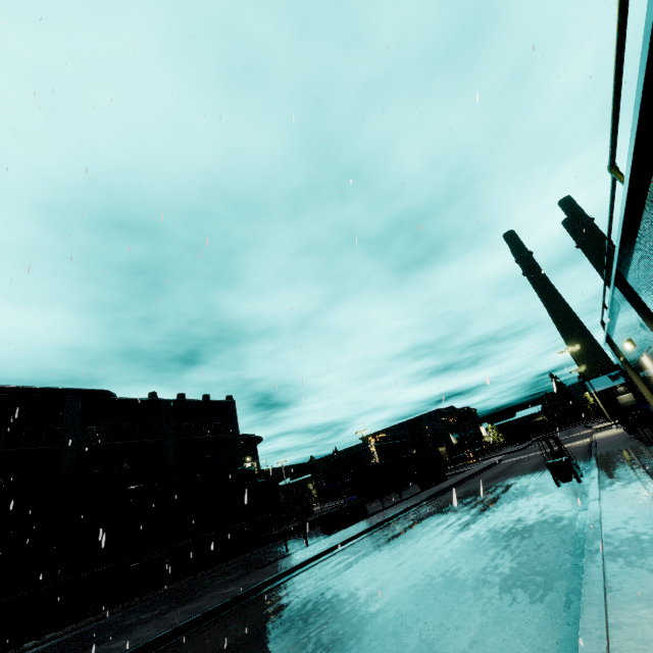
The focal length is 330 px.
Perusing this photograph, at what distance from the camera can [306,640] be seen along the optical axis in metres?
7.33

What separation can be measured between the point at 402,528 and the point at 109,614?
15.5m

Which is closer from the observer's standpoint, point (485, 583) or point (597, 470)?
point (485, 583)

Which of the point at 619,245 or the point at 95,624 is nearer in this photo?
the point at 619,245

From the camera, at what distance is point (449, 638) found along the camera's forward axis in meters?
5.73

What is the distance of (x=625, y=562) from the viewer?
19.5 ft

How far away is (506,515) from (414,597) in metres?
7.64

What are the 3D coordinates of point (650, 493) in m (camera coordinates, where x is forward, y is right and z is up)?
(9.63, 9.56, -4.92)

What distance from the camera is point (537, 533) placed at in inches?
395

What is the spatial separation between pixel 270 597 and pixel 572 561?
9.75 meters

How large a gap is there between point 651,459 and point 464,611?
14177 millimetres

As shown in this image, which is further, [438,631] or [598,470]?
[598,470]

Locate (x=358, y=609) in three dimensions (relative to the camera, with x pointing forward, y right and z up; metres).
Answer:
(8.19, 0.81, -7.10)

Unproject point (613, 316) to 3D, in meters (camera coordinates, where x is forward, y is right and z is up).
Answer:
(10.01, 8.80, 0.30)

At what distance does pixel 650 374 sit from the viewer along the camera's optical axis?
1068 centimetres

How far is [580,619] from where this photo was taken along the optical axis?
465 centimetres

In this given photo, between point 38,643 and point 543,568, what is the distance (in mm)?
20727

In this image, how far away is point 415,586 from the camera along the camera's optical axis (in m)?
8.62

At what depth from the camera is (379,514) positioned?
78.0 ft

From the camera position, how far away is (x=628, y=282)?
287 inches

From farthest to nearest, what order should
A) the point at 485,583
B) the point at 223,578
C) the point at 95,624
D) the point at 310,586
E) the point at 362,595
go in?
the point at 223,578 > the point at 95,624 > the point at 310,586 > the point at 362,595 > the point at 485,583

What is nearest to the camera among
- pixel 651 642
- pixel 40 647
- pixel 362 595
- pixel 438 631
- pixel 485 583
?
pixel 651 642

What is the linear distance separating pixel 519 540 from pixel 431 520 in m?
8.19
